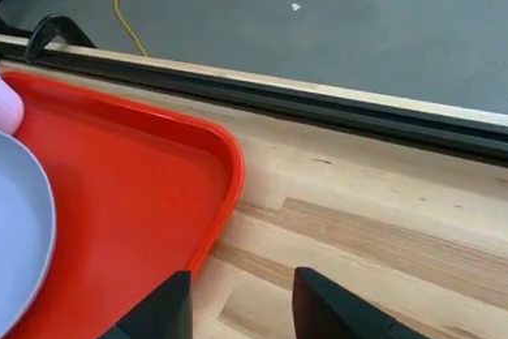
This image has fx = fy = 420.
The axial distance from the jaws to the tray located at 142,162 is 0.325 m.
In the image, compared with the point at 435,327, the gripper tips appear higher.
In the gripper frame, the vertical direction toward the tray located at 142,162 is down.
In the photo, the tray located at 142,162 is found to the left of the gripper.
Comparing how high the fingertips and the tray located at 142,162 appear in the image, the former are lower.
